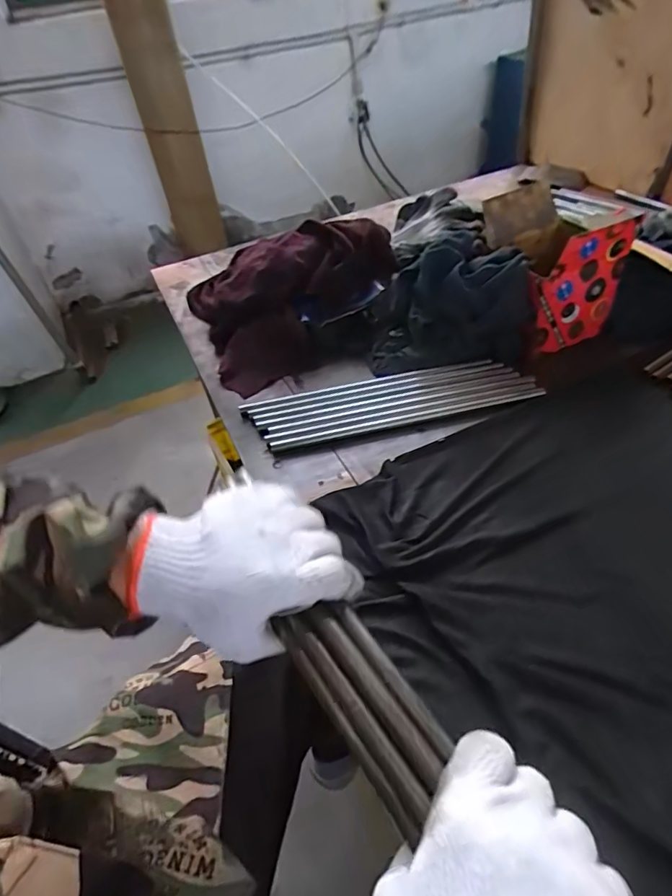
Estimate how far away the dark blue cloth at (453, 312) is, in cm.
67.8
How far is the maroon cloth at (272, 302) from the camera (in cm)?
76.9
